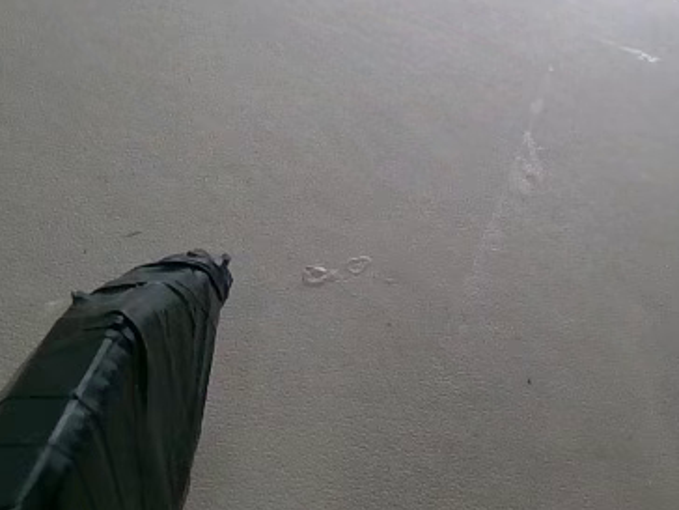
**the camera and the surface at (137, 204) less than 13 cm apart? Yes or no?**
No.

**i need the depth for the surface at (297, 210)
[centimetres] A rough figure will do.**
Approximately 17 cm.

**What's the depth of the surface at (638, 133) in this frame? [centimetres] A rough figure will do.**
Somewhere near 23 cm.

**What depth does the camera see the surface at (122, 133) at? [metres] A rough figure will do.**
The camera is 0.18 m from the surface at (122, 133).

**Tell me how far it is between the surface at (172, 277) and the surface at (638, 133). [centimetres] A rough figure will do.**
That's roughly 19 cm.

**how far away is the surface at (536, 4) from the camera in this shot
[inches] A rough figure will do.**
Estimated at 11 in.

